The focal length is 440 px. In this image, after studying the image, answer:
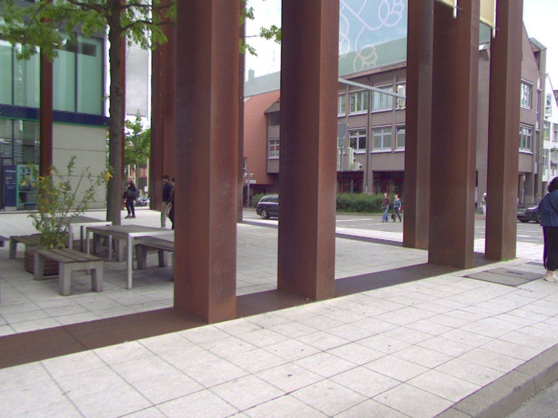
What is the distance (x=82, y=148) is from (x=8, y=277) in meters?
16.1

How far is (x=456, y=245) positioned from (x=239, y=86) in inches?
223

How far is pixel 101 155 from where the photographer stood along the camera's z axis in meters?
22.0

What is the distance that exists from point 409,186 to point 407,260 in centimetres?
265

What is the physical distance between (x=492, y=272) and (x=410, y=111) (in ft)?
15.3

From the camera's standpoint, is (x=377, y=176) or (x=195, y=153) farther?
(x=377, y=176)

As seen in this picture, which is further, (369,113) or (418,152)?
(369,113)

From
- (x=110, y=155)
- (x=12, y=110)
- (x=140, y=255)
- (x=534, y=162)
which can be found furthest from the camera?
(x=534, y=162)

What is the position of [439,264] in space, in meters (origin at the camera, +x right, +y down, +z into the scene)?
(3.03, 1.00, 8.51)

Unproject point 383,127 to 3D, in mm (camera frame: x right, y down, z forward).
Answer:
(9367, -7069, 39815)

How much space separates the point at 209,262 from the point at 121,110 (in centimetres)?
467

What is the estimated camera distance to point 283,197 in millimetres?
6100

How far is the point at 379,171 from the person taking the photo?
43.3 meters

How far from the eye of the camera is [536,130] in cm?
3883

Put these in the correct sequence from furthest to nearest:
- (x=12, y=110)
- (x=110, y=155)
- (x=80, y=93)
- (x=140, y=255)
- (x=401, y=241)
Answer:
(x=80, y=93)
(x=12, y=110)
(x=401, y=241)
(x=110, y=155)
(x=140, y=255)

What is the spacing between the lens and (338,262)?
8493 mm

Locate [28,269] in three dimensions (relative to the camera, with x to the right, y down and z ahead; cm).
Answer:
(-417, 97, 735)

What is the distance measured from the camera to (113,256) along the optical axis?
29.6ft

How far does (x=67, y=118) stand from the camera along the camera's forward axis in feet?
68.1

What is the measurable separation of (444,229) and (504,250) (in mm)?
1727

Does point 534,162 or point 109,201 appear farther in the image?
point 534,162

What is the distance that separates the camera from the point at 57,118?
2049 cm

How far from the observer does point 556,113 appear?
2209 inches
